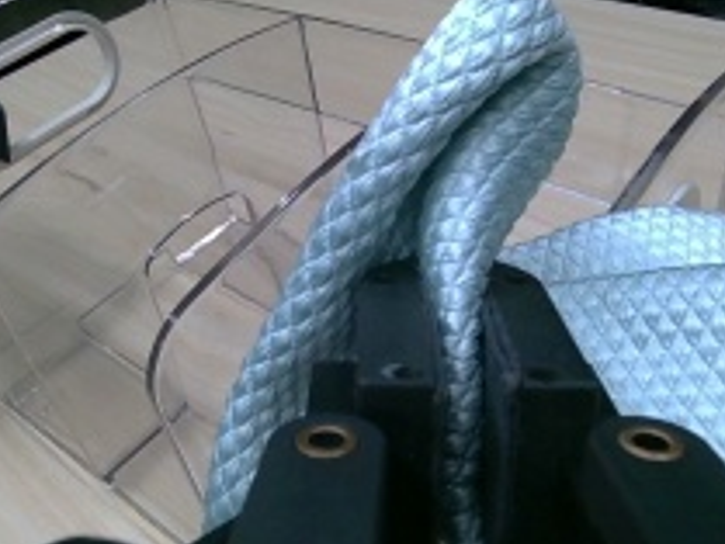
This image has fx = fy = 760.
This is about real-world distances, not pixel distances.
The distance of the spot at (646, 36) from the spot at (667, 25) is about 19 millimetres.
The spot at (487, 455) lies at roughly 83 millimetres from the camera.
Relative to the camera, the spot at (601, 60) sits at a depth of 468 millimetres.
Of the spot at (22, 417) and the spot at (646, 36), the one nearer the lens is the spot at (22, 417).
The camera's distance to the spot at (667, 25) comes out to 489 millimetres.
